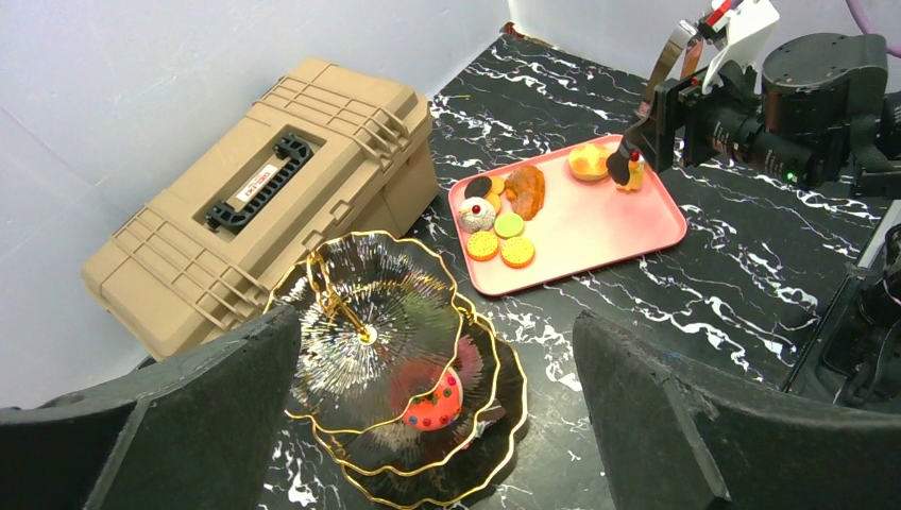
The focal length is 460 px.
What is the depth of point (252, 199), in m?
0.531
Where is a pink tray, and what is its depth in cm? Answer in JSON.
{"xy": [598, 225], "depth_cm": 66.5}
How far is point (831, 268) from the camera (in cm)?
56.7
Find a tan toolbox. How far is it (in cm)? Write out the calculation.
Position in the image: (317, 172)
Opposite edges: (143, 341), (412, 90)
Apparent size = √((412 − 143)² + (341 − 90)²) = 368 px
Real size ≈ 42.2 cm
Depth = focal length × real size / apparent size = 460 × 42.2 / 368 = 52.8 cm
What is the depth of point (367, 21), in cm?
74.7
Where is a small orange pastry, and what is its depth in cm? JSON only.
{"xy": [482, 244], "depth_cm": 67.6}
